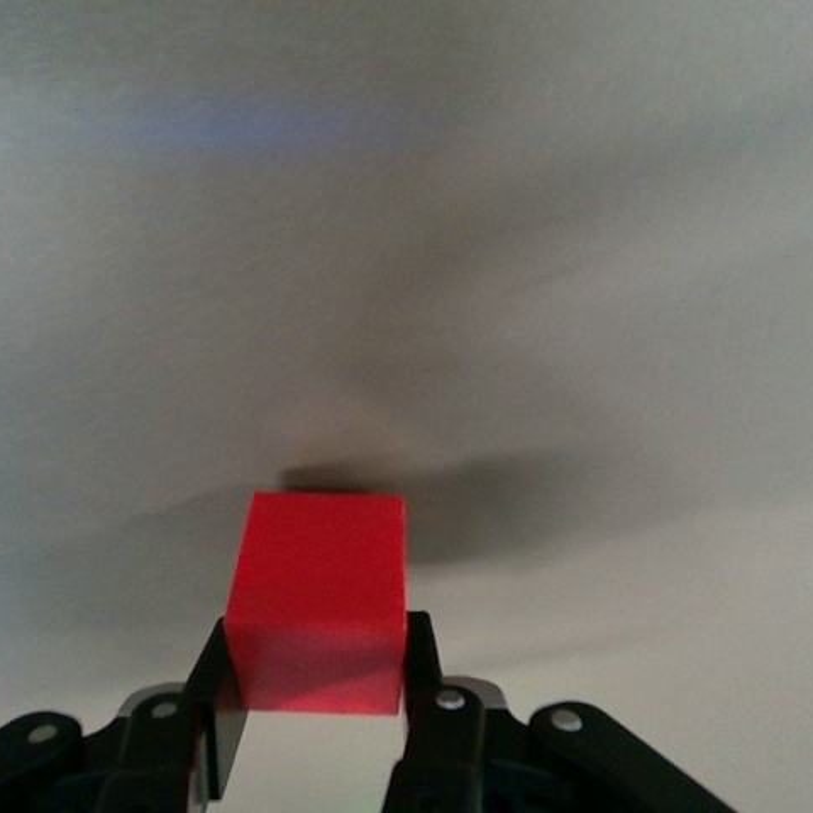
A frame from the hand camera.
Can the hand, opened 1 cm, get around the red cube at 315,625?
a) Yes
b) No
b
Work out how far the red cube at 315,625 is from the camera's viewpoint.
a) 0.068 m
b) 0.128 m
b
